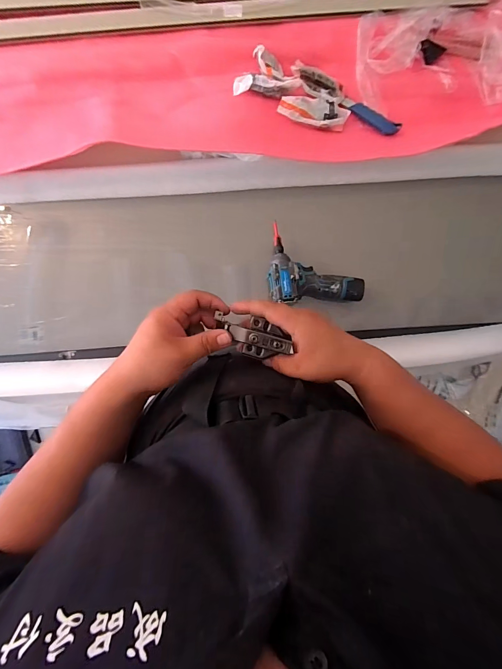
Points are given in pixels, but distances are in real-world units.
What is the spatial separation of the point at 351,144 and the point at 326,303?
352 millimetres

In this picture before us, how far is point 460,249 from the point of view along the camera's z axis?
818 mm

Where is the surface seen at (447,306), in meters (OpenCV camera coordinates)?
(0.496, -0.071, 0.815)

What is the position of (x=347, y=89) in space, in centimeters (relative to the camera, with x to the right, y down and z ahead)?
(22.9, -58.1, 76.6)

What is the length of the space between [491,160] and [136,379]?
0.929m

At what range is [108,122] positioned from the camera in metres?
0.739

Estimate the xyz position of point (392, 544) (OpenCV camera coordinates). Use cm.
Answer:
(8.8, 13.0, 20.0)

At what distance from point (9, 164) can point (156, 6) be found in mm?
519

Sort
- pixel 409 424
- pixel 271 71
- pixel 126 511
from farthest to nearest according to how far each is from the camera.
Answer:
pixel 271 71 > pixel 409 424 > pixel 126 511

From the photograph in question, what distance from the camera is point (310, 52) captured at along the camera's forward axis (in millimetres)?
782

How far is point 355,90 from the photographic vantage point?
0.765 m

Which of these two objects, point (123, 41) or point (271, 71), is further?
point (123, 41)

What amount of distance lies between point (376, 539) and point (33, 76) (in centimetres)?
110.1

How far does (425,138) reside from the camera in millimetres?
727

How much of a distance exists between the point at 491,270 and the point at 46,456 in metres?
0.986

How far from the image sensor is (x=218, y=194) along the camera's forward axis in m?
0.767

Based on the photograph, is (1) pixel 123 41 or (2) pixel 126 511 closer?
(2) pixel 126 511

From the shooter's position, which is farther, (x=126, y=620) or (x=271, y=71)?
(x=271, y=71)

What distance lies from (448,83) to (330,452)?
963mm

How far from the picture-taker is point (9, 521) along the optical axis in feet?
1.026

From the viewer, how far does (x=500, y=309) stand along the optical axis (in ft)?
2.620

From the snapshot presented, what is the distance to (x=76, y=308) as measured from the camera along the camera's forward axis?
75.4cm

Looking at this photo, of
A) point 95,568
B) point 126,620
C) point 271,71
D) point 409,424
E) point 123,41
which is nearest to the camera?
point 126,620
